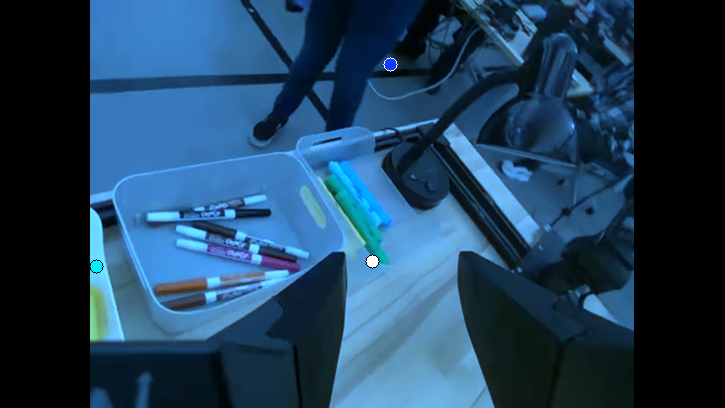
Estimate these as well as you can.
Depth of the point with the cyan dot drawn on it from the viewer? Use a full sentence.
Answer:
The camera sees the point with the cyan dot drawn on it at a depth of 335mm.
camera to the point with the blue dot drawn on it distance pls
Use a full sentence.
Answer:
The point with the blue dot drawn on it sits 2765mm from the camera.
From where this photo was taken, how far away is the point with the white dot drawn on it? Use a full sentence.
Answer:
Measured from the camera, the point with the white dot drawn on it is 507mm away.
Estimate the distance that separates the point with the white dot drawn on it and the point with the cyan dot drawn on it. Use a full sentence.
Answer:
As the crow flies, the point with the white dot drawn on it to the point with the cyan dot drawn on it is 309mm.
